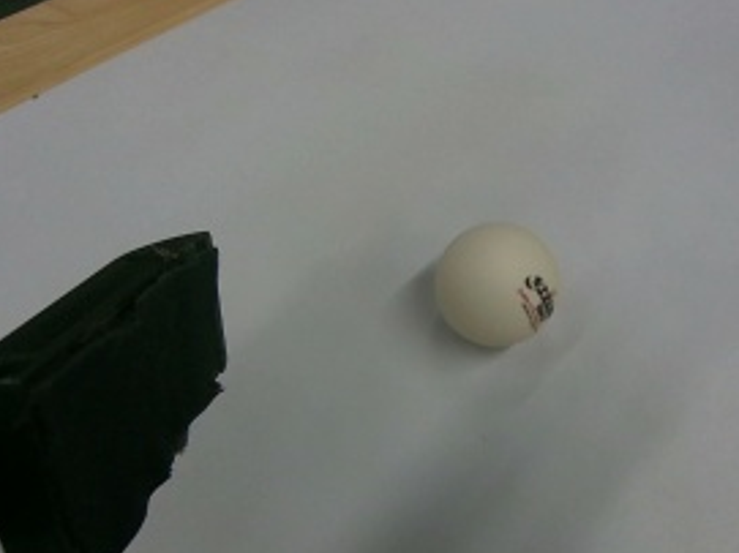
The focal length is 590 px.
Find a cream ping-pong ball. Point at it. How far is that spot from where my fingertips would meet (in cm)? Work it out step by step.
Where the fingertips would meet: pixel (505, 276), depth ≈ 11.4 cm
Cream ping-pong ball: pixel (497, 271), depth ≈ 17.7 cm
Ahead = object depth - fingertip depth = 17.7 - 11.4 = 6.3 cm
Right of the fingertips ≈ 0.3 cm
Down from the fingertips ≈ 0.3 cm
Distance = √(ahead² + right² + down²) = √(6.3² + 0.3² + 0.3²) = 6.3 cm
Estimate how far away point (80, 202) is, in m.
0.228
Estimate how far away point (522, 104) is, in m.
0.269
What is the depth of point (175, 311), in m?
0.074
